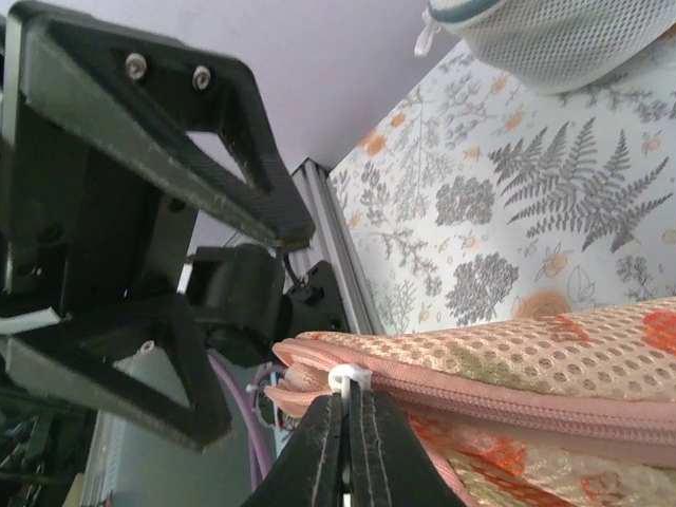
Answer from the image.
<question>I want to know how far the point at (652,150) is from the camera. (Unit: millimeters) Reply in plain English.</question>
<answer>Relative to the camera, the point at (652,150) sits at a depth of 301 mm.</answer>
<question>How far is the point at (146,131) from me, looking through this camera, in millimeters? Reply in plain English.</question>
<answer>From the viewpoint of this photo, the point at (146,131) is 105 mm away.</answer>
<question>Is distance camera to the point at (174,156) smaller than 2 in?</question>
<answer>No.</answer>
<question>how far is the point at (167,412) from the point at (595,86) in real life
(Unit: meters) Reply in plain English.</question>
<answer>The point at (167,412) lies at a distance from the point at (595,86) of about 0.384 m.</answer>
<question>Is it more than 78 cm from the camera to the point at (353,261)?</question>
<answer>No.</answer>
